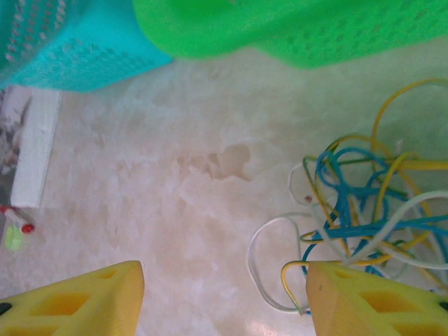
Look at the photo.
[request] If the left and right halves of the photo were swapped, would the part of the green basket at (309, 33) end up in the right half?
[a] yes
[b] no
[reply] b
[request] Nudging the green basket at (309, 33) so it sits nearer the image's vertical centre line means moving it which way, right or left?
[a] right
[b] left
[reply] b
